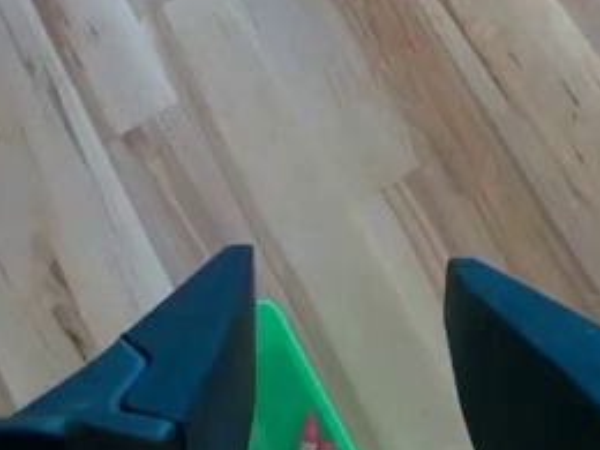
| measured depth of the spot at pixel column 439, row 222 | 337 mm |
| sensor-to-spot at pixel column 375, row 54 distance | 351 mm |
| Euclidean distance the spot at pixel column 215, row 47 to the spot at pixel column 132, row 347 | 306 mm |
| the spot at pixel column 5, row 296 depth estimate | 363 mm |
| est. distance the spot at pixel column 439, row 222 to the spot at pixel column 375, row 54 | 86 mm |
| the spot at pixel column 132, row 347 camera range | 75 mm |
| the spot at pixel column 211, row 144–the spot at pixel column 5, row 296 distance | 123 mm |
